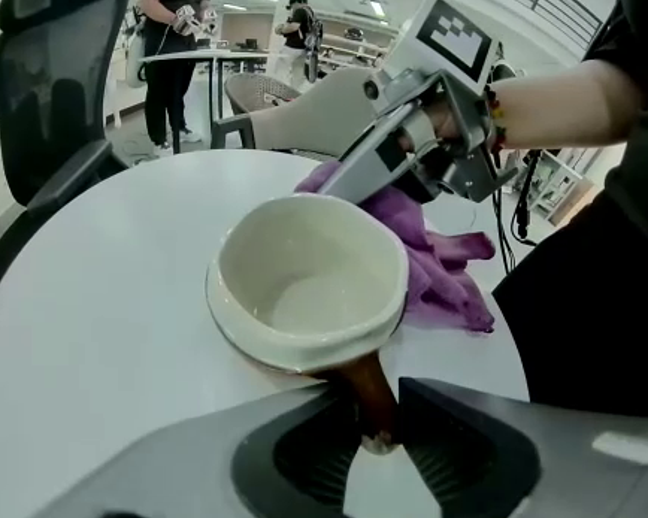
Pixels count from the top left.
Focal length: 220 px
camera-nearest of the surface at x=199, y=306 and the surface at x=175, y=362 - the surface at x=175, y=362
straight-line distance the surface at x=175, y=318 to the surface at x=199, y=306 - 0.02m
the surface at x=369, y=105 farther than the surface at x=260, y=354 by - 0.45m
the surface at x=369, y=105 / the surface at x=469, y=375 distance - 0.65m
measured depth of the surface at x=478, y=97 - 0.11m
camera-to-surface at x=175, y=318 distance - 0.14m
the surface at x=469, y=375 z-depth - 0.15m
